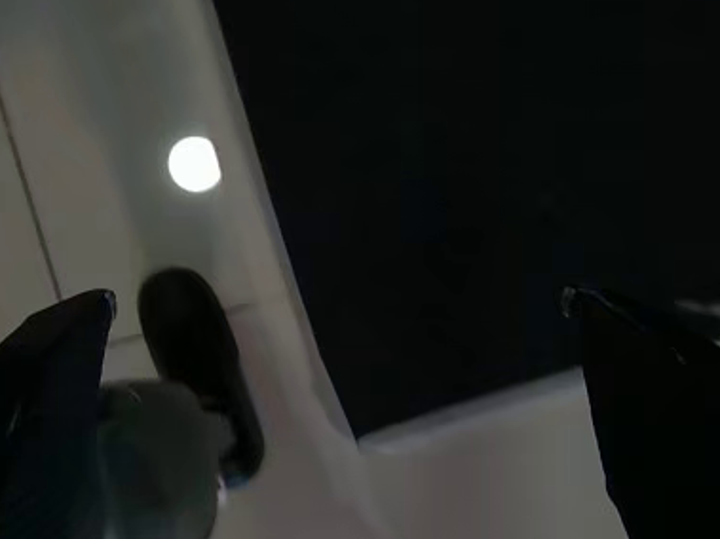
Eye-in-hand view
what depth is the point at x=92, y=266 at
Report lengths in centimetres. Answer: 63.1 centimetres
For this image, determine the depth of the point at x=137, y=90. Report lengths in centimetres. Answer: 62.6 centimetres
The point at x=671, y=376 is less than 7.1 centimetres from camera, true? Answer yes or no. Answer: No
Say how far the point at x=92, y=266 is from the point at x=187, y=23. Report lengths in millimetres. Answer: 219 millimetres
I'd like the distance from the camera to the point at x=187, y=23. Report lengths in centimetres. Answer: 61.8 centimetres
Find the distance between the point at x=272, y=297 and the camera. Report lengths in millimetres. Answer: 646 millimetres
